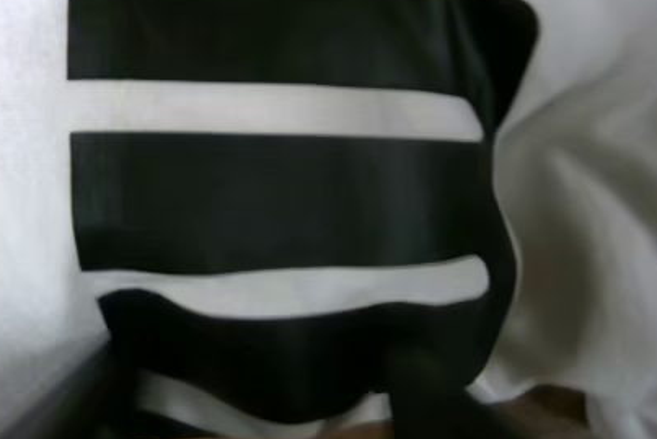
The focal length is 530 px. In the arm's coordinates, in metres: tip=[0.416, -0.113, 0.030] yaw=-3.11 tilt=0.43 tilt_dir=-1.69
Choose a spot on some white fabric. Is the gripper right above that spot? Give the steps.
White fabric: pixel (643, 147)
Where the gripper would land: (259, 353)
Error right in the image ≈ 0.103 m
Error up in the image ≈ 0.039 m
Image right, in the arm's axes = (cos(yaw), sin(yaw)) = (cos(-3.11), sin(-3.11)) = (-1.000, -0.032)
Image up, in the arm's axes = (-sin(yaw), cos(yaw)) = (0.032, -1.000)
Move = error right × image right + error up × image up = 0.103 × (-1.000, -0.032) + 0.039 × (0.032, -1.000) = (-0.102, -0.042) m
New position = tip + move = (0.416, -0.113) + (-0.102, -0.042) = (0.314, -0.155) m
Distance to move = √((-0.102)² + (-0.042)²) = 0.110 m
Lined up (within 0.02 m)? 0.110 ≥ 0.02, so no
